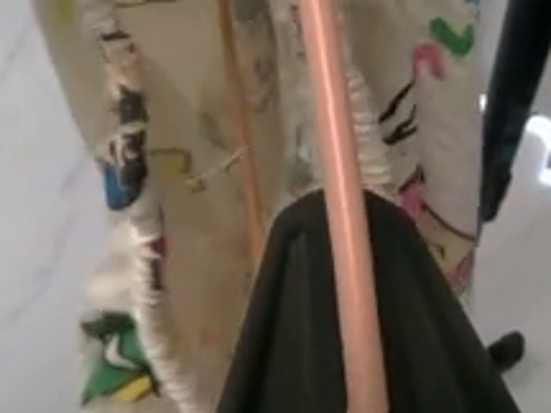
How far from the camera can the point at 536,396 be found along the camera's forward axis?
1.21m

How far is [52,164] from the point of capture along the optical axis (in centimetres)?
146.6

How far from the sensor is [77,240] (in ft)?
4.49

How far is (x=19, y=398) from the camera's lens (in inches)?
47.36

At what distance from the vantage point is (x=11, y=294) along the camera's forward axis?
4.287 feet

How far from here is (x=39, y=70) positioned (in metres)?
1.61

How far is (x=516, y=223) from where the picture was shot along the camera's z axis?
139.3 cm

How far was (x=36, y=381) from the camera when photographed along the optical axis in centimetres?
122.0

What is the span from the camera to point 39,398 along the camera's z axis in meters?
1.20
